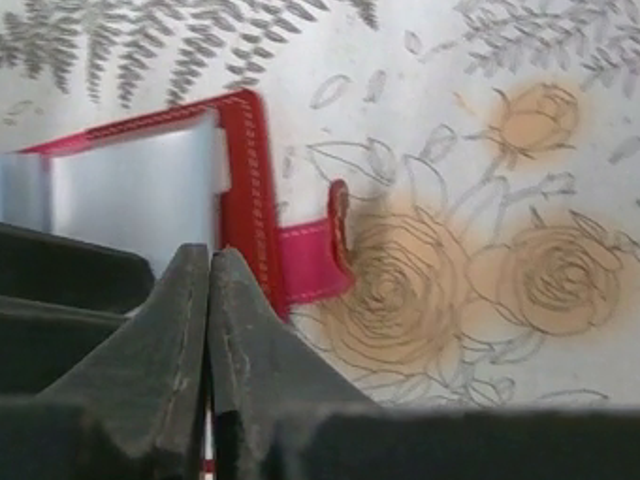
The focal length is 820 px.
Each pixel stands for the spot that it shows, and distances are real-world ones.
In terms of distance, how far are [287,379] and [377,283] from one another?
130mm

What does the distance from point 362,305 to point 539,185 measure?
5.4 centimetres

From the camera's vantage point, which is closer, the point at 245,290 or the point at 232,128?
the point at 245,290

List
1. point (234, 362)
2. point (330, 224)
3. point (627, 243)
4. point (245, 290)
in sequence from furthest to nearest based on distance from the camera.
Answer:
point (330, 224) → point (627, 243) → point (245, 290) → point (234, 362)

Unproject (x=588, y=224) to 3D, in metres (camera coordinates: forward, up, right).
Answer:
(0.203, 0.004, 0.063)

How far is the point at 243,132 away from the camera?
0.234 metres

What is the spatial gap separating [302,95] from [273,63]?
1.4 centimetres

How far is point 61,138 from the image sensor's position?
0.256 m

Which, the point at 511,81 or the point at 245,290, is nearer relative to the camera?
the point at 245,290

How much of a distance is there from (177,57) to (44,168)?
57 millimetres

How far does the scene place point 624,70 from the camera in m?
0.206

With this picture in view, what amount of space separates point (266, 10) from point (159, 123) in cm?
4.7

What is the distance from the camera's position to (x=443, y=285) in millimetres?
212

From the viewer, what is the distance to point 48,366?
5.98 inches

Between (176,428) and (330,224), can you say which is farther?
(330,224)

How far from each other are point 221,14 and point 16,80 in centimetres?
7.8

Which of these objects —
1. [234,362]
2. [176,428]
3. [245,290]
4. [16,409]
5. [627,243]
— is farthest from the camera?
[627,243]

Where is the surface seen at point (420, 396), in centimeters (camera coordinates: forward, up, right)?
(21.0, -3.8, 2.4)

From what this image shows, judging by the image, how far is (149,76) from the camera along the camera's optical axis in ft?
0.815

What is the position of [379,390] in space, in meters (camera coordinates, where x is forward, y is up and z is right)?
(0.213, -0.037, 0.014)

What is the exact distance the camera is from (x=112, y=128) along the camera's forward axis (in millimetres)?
250

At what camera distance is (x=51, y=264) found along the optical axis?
0.689 ft

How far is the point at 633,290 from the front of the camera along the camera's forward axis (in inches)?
7.83
